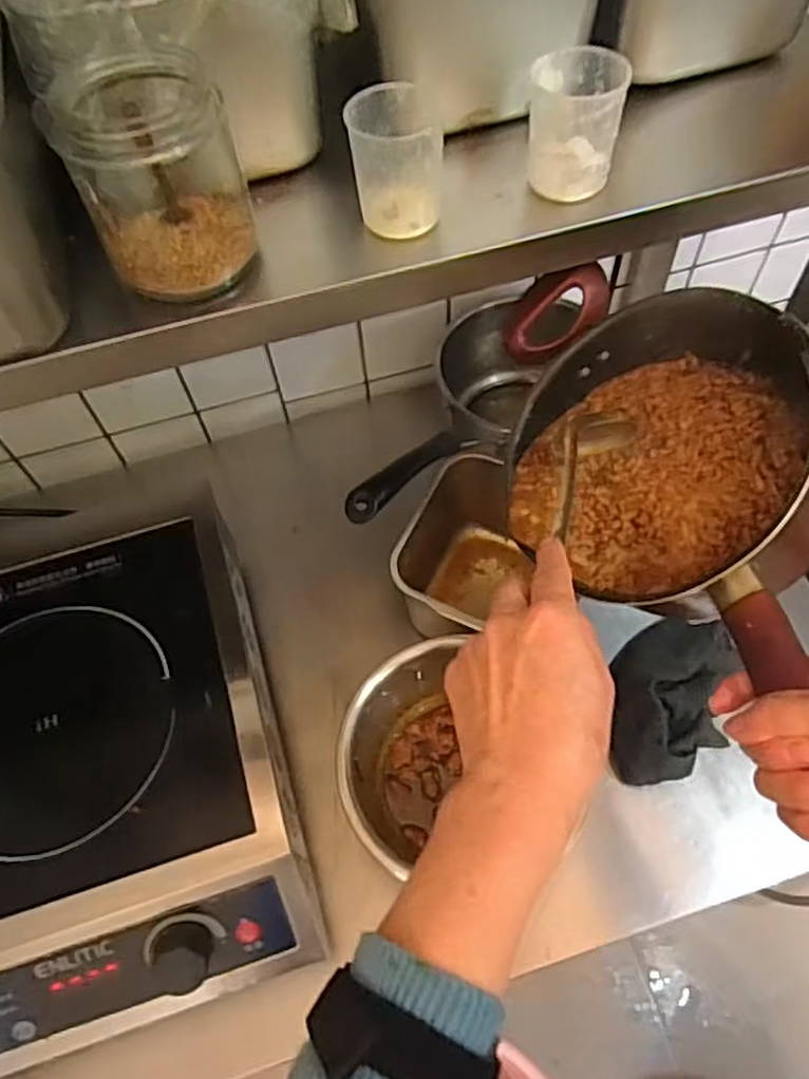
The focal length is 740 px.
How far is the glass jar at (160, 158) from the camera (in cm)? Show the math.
Opposite edges: (97, 51), (223, 296)
Physical size ≈ 14.7 cm
Size in pixels = √((223 − 97)² + (296 − 51)²) = 276 px
Depth = focal length × physical size ÷ size in pixels = 740 × 14.7 ÷ 276 = 39.4 cm
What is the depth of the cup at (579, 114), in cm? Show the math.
Opposite edges: (583, 45), (578, 202)
Physical size ≈ 9.1 cm
Size in pixels = √((583 − 578)² + (202 − 45)²) = 157 px
Depth = focal length × physical size ÷ size in pixels = 740 × 9.1 ÷ 157 = 42.9 cm
